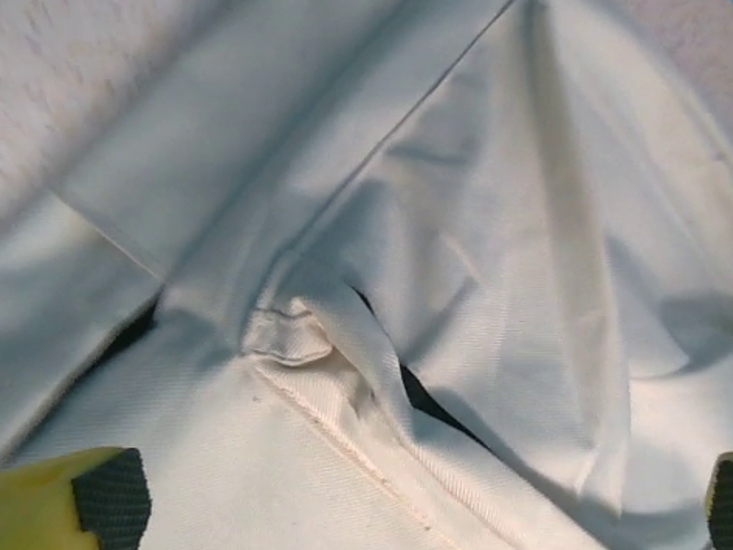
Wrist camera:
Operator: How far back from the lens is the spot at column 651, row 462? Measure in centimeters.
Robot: Roughly 23.7 cm from the viewpoint.
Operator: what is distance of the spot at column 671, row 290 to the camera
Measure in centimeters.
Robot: The spot at column 671, row 290 sits about 27.0 cm away.
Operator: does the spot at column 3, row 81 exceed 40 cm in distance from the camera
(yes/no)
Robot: No
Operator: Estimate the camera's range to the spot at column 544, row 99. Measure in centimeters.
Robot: Approximately 21.8 cm.
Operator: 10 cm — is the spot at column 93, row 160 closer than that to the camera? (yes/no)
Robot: No
